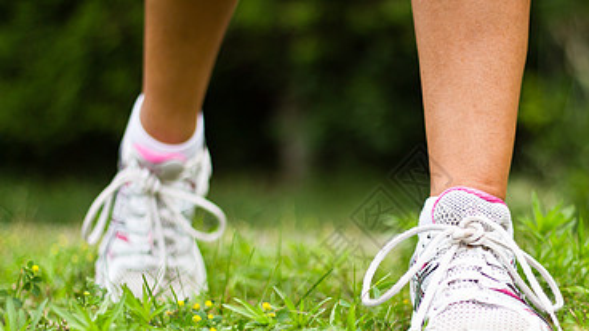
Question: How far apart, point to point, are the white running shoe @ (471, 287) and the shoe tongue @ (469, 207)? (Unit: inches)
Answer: 3 inches

